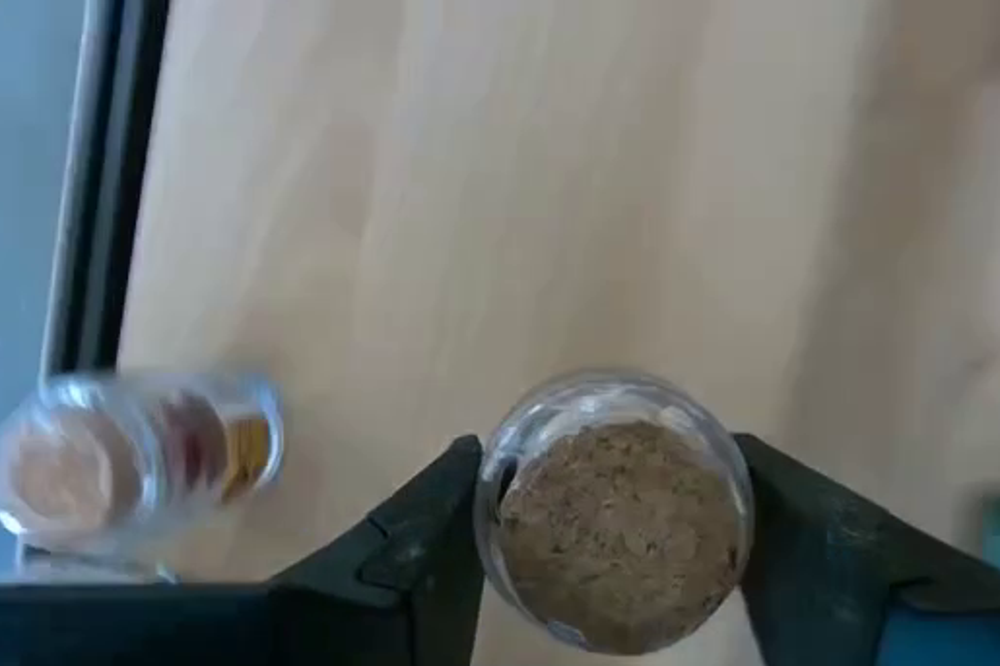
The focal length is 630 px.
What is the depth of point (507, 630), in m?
0.182
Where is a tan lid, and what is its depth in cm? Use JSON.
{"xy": [63, 468], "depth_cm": 13.2}
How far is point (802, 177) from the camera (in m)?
0.166
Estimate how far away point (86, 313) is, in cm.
21.9
